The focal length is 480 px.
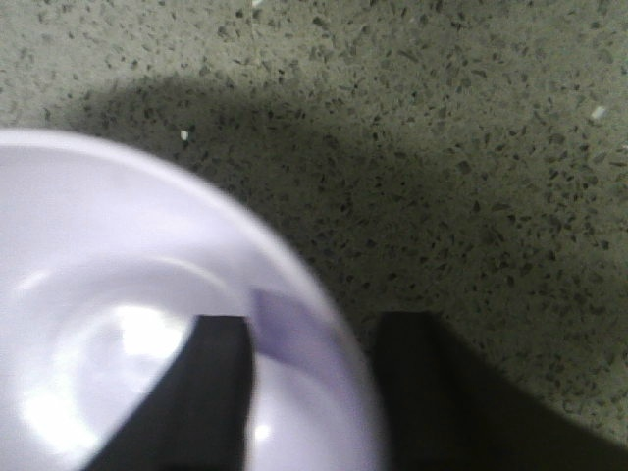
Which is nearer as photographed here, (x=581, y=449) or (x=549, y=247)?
(x=581, y=449)

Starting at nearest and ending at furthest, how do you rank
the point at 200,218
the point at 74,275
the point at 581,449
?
the point at 581,449 < the point at 200,218 < the point at 74,275

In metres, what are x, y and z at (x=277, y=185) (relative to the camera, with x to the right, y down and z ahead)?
(-0.010, -0.009, 0.134)

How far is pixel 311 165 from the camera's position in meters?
0.133

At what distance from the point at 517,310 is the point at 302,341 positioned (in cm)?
5.8

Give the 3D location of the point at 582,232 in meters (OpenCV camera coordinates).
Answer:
(0.070, 0.003, 0.127)

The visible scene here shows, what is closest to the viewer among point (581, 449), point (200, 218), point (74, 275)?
point (581, 449)

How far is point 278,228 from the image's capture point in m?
0.134

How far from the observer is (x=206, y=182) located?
137 millimetres

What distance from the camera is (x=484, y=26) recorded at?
0.126 m

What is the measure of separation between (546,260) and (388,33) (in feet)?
0.237

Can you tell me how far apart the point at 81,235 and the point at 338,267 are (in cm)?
7.3

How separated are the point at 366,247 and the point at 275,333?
34 mm

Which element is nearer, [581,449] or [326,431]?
[581,449]

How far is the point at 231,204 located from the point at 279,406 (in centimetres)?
5.6

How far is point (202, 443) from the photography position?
0.068 meters

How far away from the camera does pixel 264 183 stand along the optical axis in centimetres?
13.5

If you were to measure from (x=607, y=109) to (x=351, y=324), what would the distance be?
8.6 cm

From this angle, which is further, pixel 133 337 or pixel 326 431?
pixel 133 337

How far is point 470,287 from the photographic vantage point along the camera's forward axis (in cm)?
13.2

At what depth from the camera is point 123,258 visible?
146 millimetres

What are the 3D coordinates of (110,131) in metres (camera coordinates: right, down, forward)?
(-0.057, -0.025, 0.138)

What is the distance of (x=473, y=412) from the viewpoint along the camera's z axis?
0.072 meters
